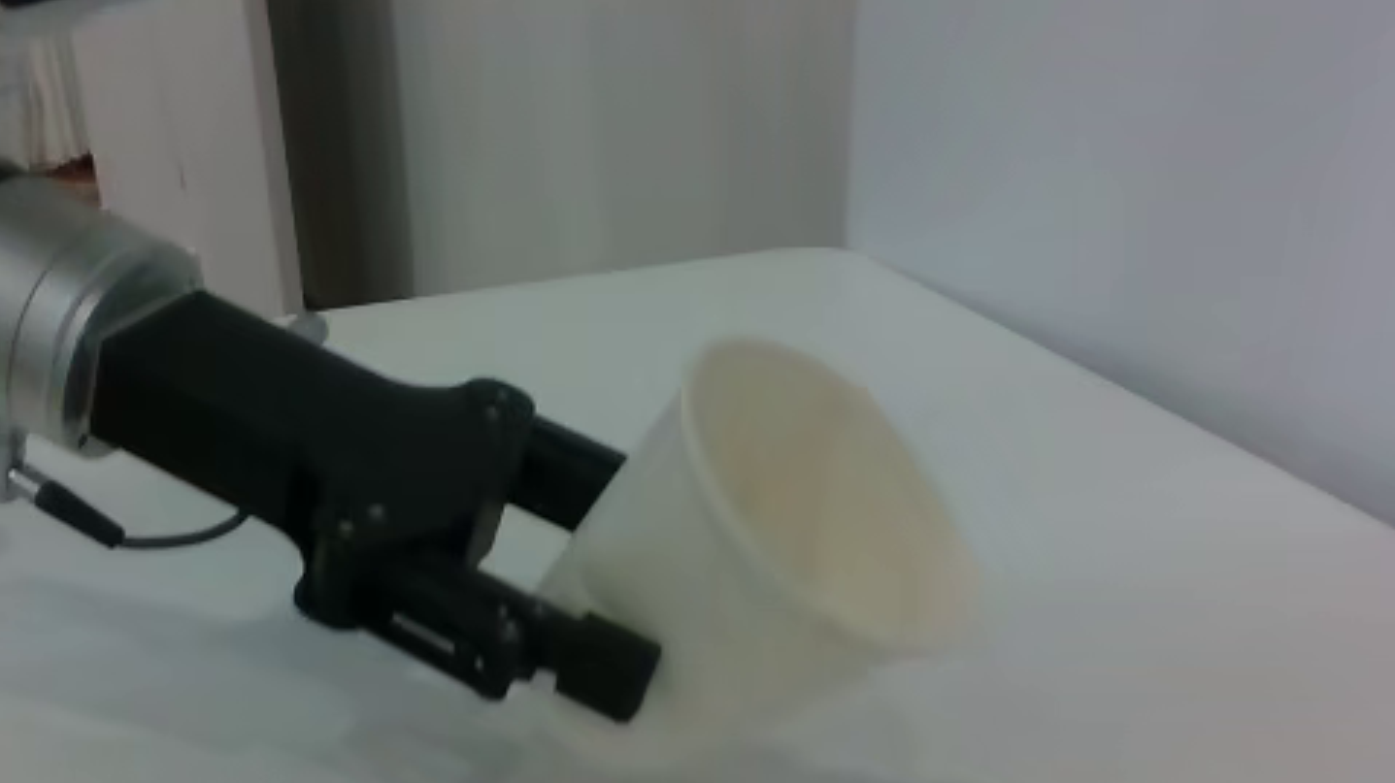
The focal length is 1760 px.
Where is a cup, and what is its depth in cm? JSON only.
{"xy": [691, 539], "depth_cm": 34.6}
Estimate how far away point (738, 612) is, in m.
0.347
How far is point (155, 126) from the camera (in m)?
2.085
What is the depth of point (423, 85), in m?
1.637
